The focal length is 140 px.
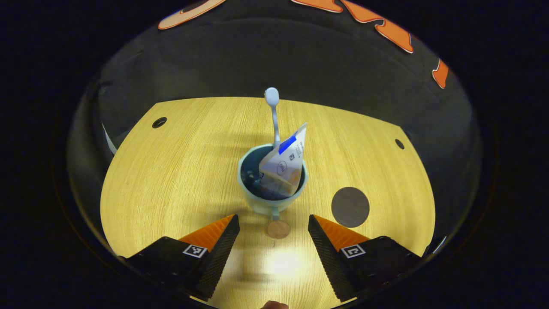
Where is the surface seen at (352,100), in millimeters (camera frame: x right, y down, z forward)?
(293, -241, 409)

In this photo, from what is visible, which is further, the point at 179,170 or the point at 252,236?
the point at 179,170

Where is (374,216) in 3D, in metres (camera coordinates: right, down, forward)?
(0.232, 0.156, 0.223)

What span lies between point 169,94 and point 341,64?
61.6 centimetres

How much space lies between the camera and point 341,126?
1.319 ft

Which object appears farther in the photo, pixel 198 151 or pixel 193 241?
pixel 198 151

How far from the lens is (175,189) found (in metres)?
0.227

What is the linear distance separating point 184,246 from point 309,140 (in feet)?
1.129

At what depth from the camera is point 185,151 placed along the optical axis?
0.936ft

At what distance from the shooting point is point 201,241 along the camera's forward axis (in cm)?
8.0

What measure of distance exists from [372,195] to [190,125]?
0.532 m

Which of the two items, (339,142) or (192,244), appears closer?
(192,244)

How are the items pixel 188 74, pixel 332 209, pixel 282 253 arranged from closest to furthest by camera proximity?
pixel 282 253 < pixel 332 209 < pixel 188 74

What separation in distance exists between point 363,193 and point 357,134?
234 millimetres

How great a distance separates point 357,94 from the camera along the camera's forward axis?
0.381m

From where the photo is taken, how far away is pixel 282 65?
31.3cm

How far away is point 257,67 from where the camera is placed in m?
0.321

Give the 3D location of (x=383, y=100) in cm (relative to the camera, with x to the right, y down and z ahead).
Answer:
(44.4, -25.9, 37.2)

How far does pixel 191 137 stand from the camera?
12.34 inches

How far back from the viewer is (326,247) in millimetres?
82

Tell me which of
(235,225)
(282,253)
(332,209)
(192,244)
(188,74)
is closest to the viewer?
(192,244)

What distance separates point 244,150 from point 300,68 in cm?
31.8

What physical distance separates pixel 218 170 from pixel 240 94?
12.41 inches
